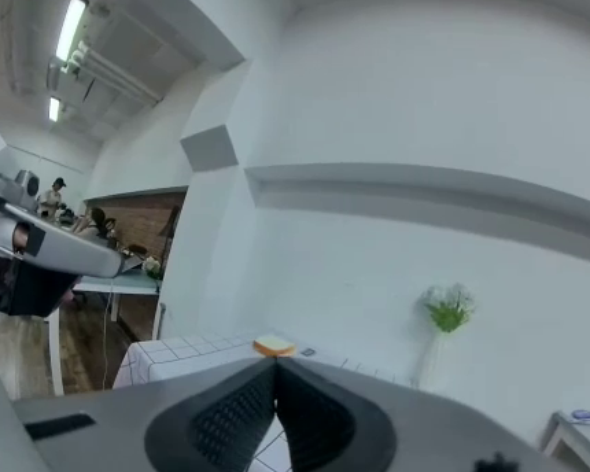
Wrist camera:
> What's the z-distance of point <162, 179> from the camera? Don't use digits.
one hundred forty-eight centimetres
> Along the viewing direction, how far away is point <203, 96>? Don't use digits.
one hundred eight centimetres
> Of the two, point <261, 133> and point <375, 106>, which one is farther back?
point <261, 133>
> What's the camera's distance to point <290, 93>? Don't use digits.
ninety-nine centimetres
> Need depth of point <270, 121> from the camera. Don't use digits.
ninety-nine centimetres
